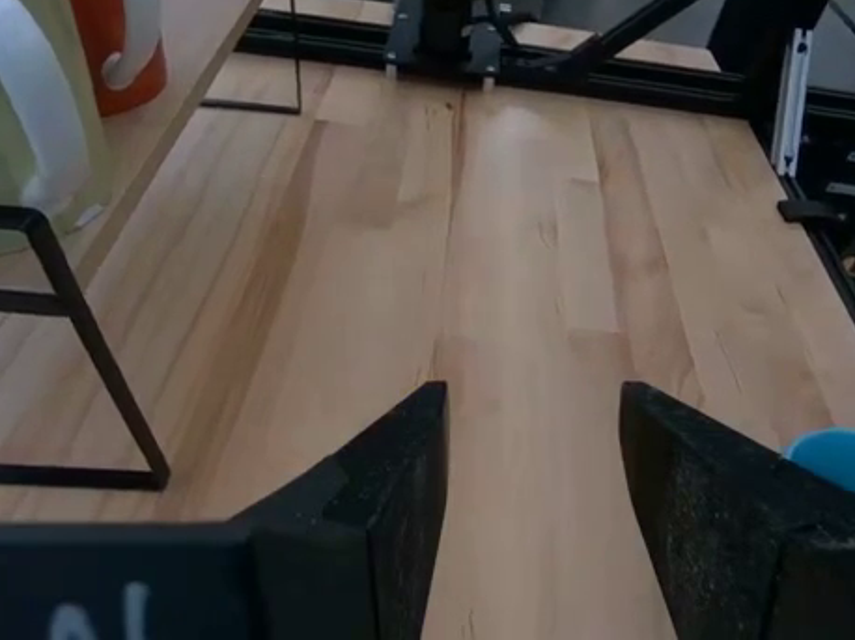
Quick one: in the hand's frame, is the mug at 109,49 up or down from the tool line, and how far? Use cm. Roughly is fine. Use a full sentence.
Viewed through the wrist-mounted camera, the mug at 109,49 is displaced vertically from the gripper's boresight by 7 centimetres up.
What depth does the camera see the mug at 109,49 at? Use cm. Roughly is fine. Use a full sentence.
The range from the camera to the mug at 109,49 is 27 centimetres.
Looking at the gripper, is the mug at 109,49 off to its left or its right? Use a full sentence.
For alignment with the mug at 109,49, the direction of travel is left.
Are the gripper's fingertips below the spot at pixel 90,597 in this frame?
No.
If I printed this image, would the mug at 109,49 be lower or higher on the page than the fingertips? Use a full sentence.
In the image, the mug at 109,49 appears higher than the fingertips.
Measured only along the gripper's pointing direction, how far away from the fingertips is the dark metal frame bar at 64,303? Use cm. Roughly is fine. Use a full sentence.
Along where the gripper points, the separation between its tips and the dark metal frame bar at 64,303 is 12 centimetres.
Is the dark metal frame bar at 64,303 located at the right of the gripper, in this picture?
no
